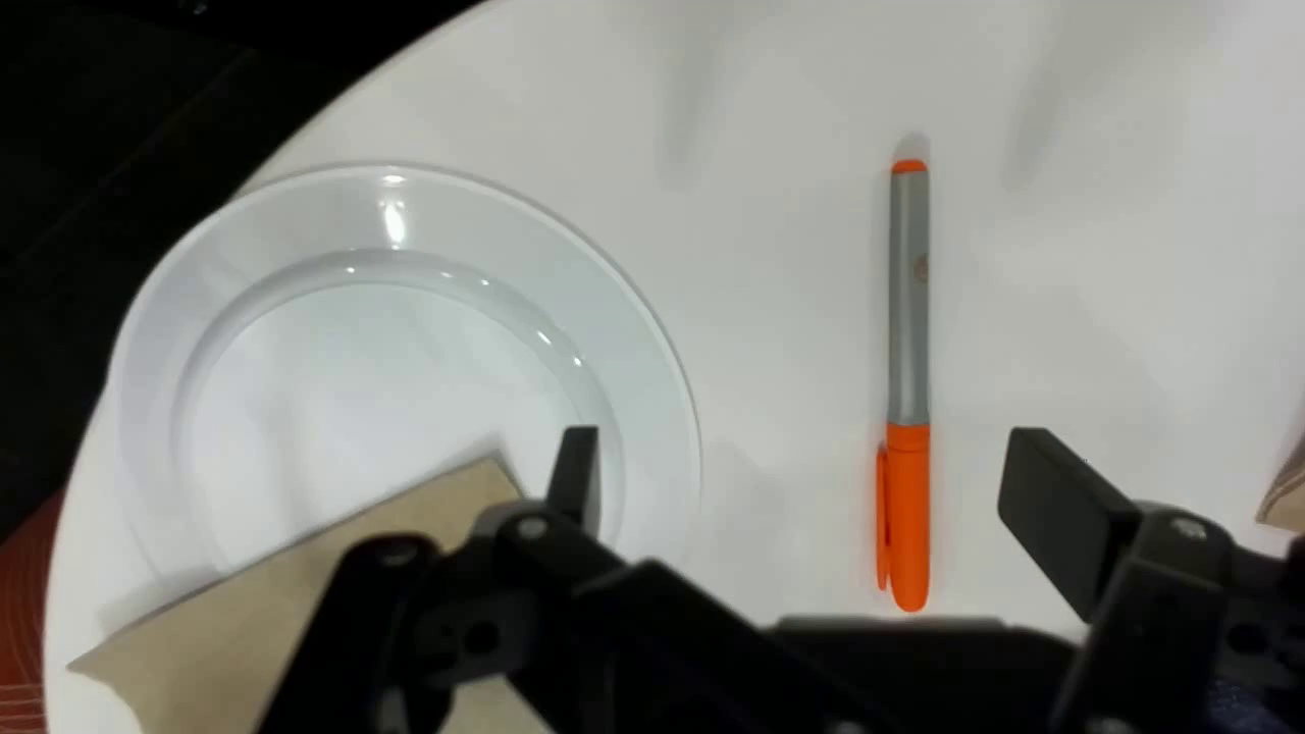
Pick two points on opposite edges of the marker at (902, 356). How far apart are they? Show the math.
True size ≈ 12.7 cm
Edges: (902, 160), (902, 609)
Apparent size = 609 − 160 = 449 px
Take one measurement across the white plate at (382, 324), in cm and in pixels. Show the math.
True size ≈ 16.7 cm
Edges: (111, 375), (675, 356)
Apparent size = √((675 − 111)² + (375 − 356)²) = 564 px
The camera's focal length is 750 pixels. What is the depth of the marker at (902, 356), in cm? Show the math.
Depth = focal length × true size ÷ apparent size = 750 × 12.7 ÷ 449 = 21.2 cm
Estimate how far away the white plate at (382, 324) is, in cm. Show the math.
Depth = focal length × true size ÷ apparent size = 750 × 16.7 ÷ 564 = 22.2 cm
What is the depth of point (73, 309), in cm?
97.8
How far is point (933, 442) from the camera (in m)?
0.22
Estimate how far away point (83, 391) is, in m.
1.00
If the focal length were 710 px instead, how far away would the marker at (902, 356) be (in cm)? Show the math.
Depth = focal length × true size ÷ apparent size = 710 × 12.7 ÷ 449 = 20.1 cm
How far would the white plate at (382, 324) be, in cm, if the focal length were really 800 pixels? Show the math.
Depth = focal length × true size ÷ apparent size = 800 × 16.7 ÷ 564 = 23.7 cm
